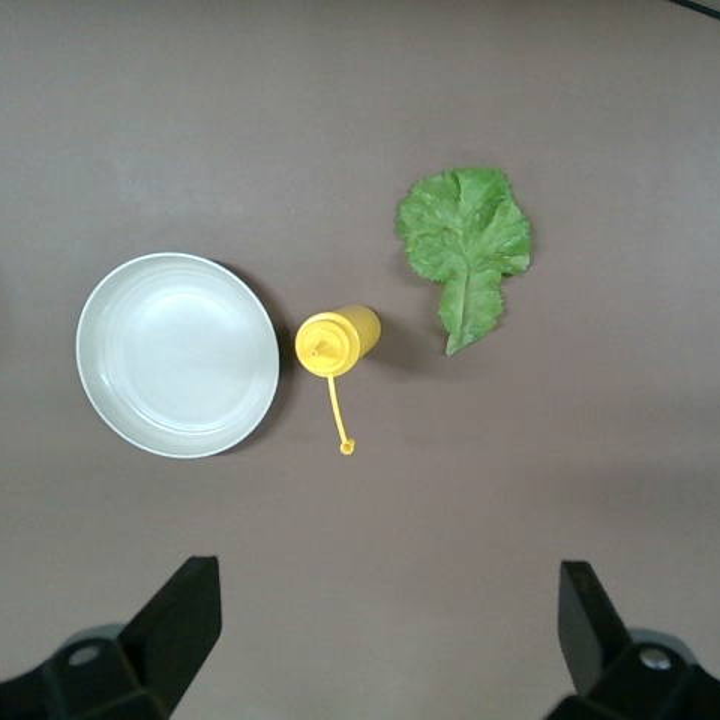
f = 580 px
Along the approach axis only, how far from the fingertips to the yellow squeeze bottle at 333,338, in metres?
0.252 metres.
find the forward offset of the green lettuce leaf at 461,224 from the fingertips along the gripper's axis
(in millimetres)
380 millimetres forward.
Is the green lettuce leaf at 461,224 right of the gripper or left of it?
Looks like right.
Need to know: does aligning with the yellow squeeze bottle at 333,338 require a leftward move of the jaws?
Yes.
